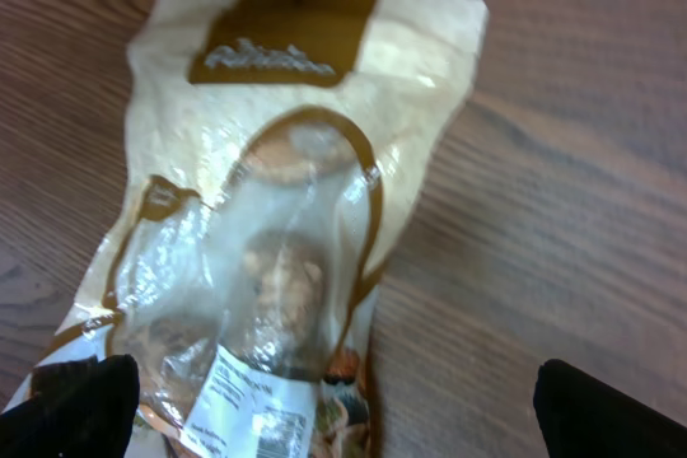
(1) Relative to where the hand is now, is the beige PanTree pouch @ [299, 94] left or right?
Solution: Left.
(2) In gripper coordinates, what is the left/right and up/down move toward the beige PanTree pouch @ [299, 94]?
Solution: 2 cm left / 5 cm up.
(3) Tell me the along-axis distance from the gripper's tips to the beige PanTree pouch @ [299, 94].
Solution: 9 cm.
